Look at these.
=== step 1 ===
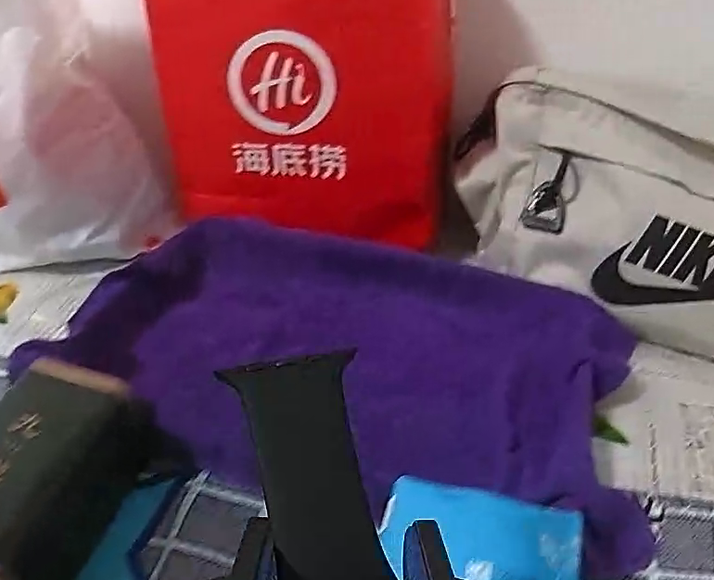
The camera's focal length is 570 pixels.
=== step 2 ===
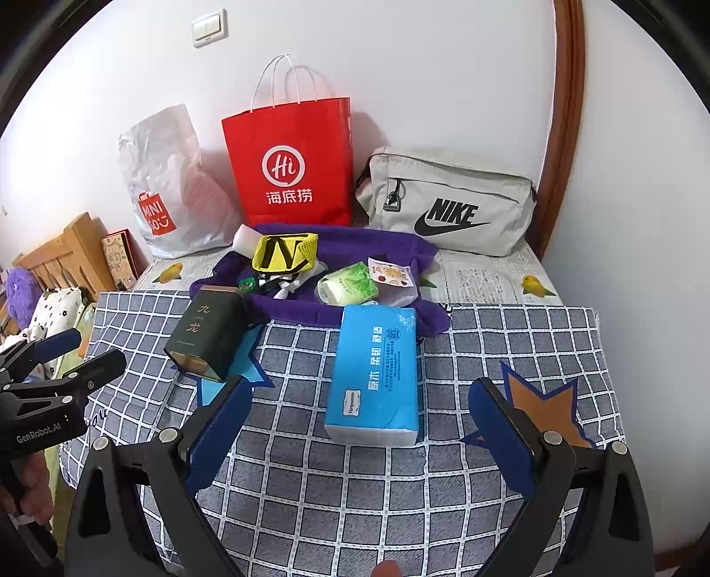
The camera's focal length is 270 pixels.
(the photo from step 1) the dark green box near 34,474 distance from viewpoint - 234 millimetres
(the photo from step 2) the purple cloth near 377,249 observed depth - 502 millimetres
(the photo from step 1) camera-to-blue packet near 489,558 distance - 205 millimetres
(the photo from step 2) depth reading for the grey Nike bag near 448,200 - 454 millimetres
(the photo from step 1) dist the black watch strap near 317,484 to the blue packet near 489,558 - 120 millimetres
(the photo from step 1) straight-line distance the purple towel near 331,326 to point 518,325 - 137 millimetres
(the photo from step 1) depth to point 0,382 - 354 millimetres
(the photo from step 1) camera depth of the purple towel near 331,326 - 414 millimetres
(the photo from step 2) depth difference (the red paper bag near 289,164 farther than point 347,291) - 68 millimetres
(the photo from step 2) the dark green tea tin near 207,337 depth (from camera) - 297 millimetres
